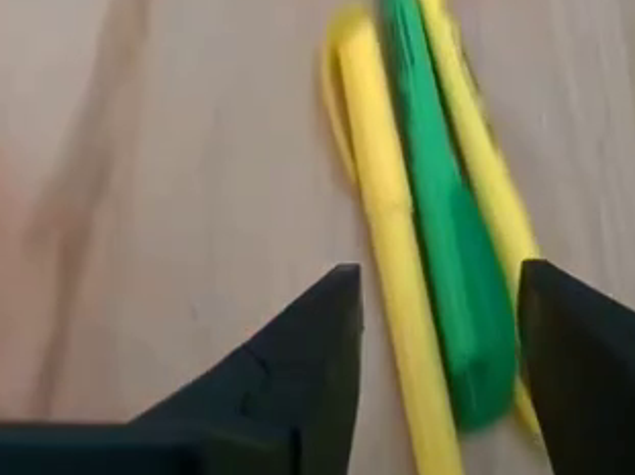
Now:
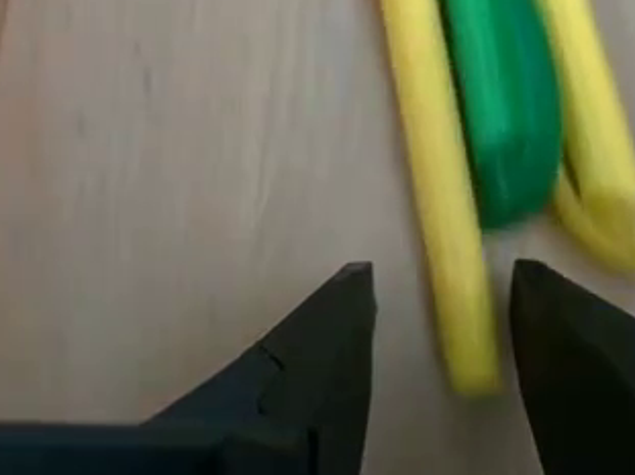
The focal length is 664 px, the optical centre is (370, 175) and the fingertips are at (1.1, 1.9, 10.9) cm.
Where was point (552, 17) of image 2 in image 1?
[509, 263]
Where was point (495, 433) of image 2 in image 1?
out of view
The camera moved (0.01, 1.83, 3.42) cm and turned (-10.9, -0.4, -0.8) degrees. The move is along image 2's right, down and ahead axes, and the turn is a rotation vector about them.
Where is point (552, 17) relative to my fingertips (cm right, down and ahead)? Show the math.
Same point in image 1: (509, 263)
Lens distortion: small
Corrected for the turn = (509, 263) rotated by (10.9, 0.4, 0.8) degrees = (512, 138)
Disparity in y = 138 − 17 = 121 px
Pixels from centre = 138 − 175 = -37 px
Depth = (focal length × move down − pixels from centre × move ahead) / disparity = (664 × 1.83 − (-37) × 3.42) / 121 = (1215.12 − (-126.54)) / 121 = 1341.66 / 121 = 11.1 cm
Right of the camera = (x − centre x) × depth / focal length = (552 − 370) × 11.1 / 664 = 3.0 cm
Down from the camera = (y − centre y) × depth / focal length = (17 − 175) × 11.1 / 664 = -2.6 cm
From the fingertips = (right, down, depth) − fingertips = (3.0, -2.6, 11.1) − (1.1, 1.9, 10.9) = (1.9, -4.5, 0.2) cm
Is that point where the fingertips would close? no
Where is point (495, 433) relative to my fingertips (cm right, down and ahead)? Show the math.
Same point in image 1: out of view, so can't triangulate
Depth by eye ≈ 10.3 cm
Right of the camera = (x − centre x) × depth / focal length = (495 − 370) × 10.3 / 664 = 1.9 cm
Down from the camera = (y − centre y) × depth / focal length = (433 − 175) × 10.3 / 664 = 4.0 cm
From the fingertips = (right, down, depth) − fingertips = (1.9, 4.0, 10.3) − (1.1, 1.9, 10.9) = (0.8, 2.1, -0.6) cm
Is that point where the fingertips would close? no
